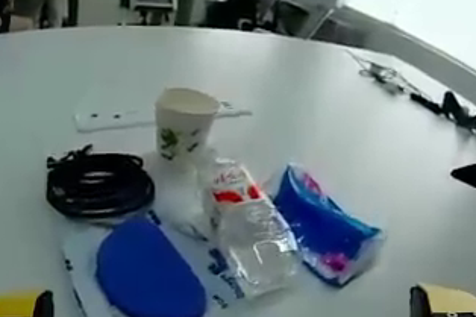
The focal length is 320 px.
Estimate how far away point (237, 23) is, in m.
2.465
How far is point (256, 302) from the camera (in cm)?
25.3
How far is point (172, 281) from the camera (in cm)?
24.2
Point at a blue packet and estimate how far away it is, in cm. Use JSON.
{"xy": [337, 244], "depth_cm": 30.7}
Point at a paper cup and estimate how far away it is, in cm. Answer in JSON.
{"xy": [185, 112], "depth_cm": 33.4}
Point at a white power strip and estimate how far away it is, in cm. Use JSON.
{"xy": [94, 120], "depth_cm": 43.2}
